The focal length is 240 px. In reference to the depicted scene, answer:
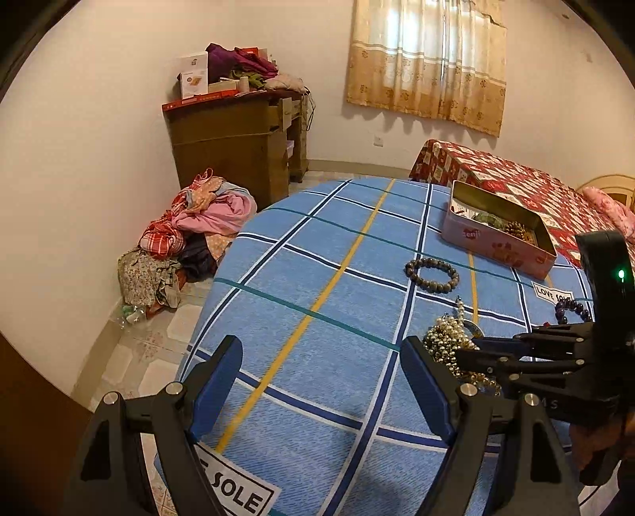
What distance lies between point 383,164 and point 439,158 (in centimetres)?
116.7

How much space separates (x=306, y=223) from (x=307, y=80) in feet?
6.789

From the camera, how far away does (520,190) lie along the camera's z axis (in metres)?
0.597

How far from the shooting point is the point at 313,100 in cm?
176.1

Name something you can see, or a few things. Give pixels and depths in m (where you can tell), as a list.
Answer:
- cloth-covered table (317, 278): 0.250 m
- pink tin box (495, 234): 0.276 m
- grey bead bracelet (432, 274)
- red cover (516, 178): 0.756 m
- brown cabinet (237, 146): 1.036 m

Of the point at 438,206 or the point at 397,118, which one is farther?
the point at 397,118

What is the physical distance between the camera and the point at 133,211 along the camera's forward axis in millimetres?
862

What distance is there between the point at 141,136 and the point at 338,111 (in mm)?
1647

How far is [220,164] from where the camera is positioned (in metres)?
1.103

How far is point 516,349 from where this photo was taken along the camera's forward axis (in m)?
0.145

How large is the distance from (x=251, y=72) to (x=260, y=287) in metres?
1.507

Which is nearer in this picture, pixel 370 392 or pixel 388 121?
pixel 370 392

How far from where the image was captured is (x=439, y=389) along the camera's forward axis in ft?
0.235

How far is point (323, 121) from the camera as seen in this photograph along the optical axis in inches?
74.74

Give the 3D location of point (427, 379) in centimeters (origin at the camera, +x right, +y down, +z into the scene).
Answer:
(4.1, 4.0, 8.1)

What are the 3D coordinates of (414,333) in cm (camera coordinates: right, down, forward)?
(8.5, 5.4, 20.4)

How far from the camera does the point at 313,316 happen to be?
0.211 meters

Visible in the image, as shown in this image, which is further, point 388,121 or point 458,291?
point 388,121
